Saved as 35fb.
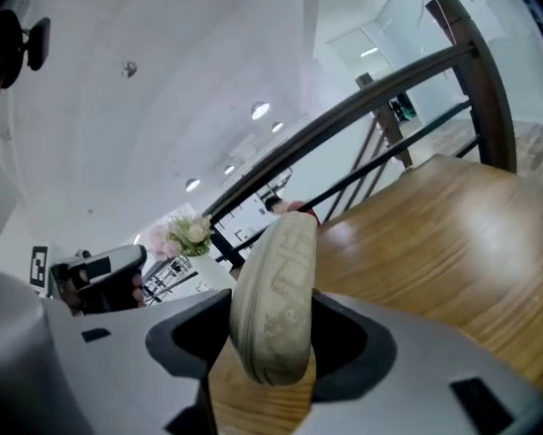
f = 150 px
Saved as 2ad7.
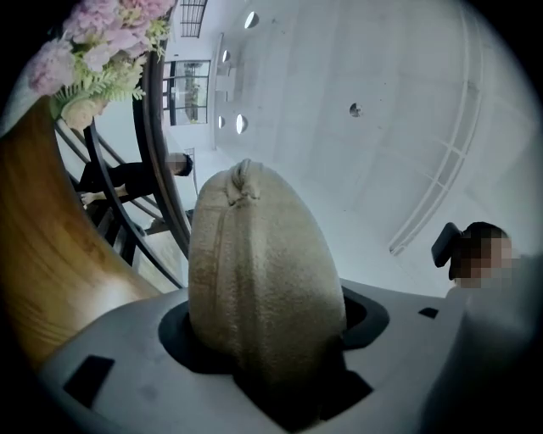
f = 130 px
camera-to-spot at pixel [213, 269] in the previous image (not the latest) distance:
0.45 meters
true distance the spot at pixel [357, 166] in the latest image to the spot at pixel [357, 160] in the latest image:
0.11 meters
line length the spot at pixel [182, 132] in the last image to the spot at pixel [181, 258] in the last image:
5.32 meters
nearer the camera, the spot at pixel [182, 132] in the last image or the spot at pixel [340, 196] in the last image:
The spot at pixel [340, 196] in the last image
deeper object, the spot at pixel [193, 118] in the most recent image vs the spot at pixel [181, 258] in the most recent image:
The spot at pixel [193, 118] in the most recent image
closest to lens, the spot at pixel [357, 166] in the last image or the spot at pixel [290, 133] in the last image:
The spot at pixel [357, 166] in the last image
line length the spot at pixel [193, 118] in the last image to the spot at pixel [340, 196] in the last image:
6.79 meters
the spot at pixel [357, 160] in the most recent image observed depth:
2.00 meters
